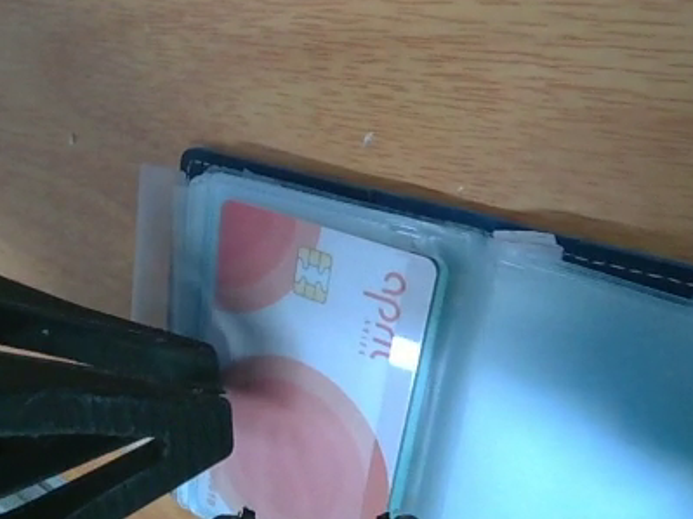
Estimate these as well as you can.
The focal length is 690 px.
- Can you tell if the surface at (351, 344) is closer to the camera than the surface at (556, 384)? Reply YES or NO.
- NO.
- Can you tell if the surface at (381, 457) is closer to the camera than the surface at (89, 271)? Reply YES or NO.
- YES.
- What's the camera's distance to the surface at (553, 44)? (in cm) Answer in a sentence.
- The surface at (553, 44) is at a depth of 12.3 centimetres.
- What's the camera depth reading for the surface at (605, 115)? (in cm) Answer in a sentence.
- The z-distance from the camera to the surface at (605, 115) is 12.0 centimetres.
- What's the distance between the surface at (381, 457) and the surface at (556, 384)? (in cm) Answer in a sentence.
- As the crow flies, the surface at (381, 457) to the surface at (556, 384) is 4.3 centimetres.
